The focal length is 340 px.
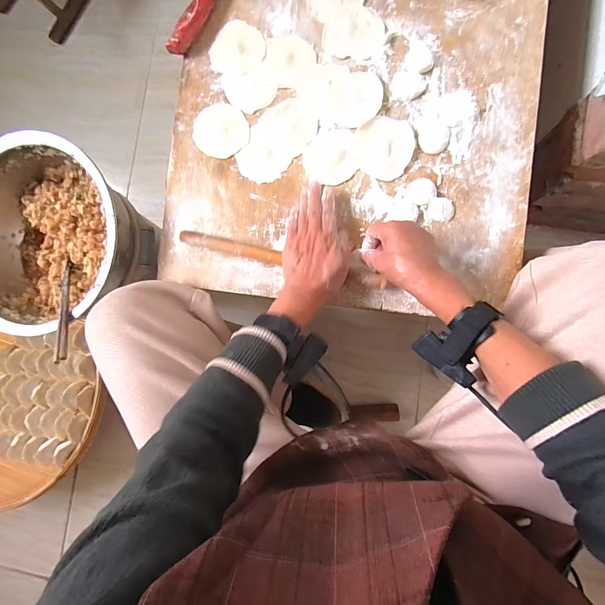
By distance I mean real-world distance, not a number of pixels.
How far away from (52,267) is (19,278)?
79 mm

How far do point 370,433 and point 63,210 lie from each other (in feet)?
1.898

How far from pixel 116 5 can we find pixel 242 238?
3.239 feet

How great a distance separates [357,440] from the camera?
36.8 centimetres

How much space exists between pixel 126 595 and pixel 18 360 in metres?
0.801

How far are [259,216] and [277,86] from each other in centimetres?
19.9

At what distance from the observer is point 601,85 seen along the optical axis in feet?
1.549

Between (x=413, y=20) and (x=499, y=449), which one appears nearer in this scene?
(x=499, y=449)

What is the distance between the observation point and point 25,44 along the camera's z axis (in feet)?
3.089

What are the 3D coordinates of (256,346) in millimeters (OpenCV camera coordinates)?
(-50, 47, 365)

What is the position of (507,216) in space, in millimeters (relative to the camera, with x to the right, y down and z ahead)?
(282, -117, 461)

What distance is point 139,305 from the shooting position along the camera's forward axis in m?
0.438

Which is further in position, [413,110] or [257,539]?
[413,110]

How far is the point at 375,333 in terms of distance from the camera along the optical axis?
2.582 feet

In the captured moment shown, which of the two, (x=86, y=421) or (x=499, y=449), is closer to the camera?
(x=499, y=449)

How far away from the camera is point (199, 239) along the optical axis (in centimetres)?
49.1

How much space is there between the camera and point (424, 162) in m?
0.476

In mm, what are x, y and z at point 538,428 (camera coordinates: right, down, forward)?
(206, 110, 294)

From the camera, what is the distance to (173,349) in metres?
0.430

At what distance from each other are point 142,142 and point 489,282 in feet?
3.006

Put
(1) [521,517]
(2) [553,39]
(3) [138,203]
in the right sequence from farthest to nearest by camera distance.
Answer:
(3) [138,203] → (2) [553,39] → (1) [521,517]

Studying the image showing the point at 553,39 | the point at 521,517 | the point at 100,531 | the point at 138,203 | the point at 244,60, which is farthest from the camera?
the point at 138,203

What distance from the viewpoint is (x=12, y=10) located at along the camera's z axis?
3.100 ft
